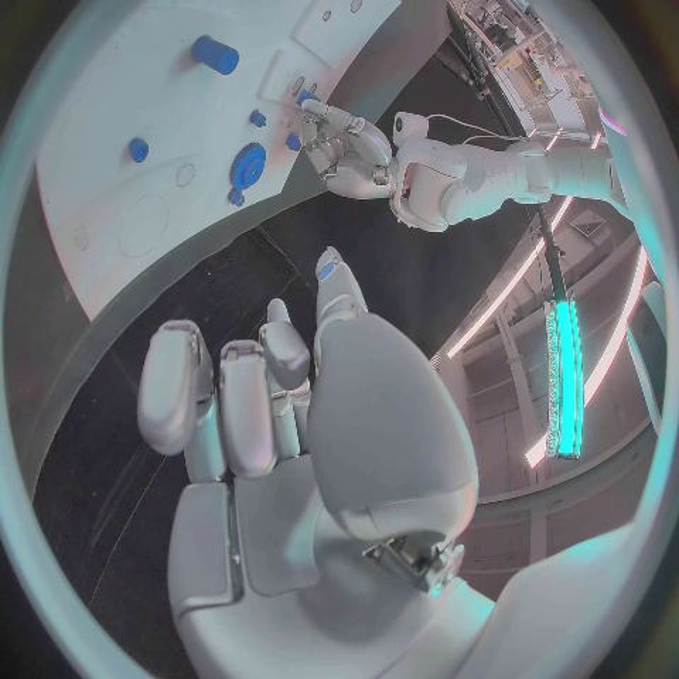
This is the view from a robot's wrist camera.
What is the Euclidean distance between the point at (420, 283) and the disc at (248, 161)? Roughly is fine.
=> Approximately 109 cm.
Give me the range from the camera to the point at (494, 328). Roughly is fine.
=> The depth is 229 cm.
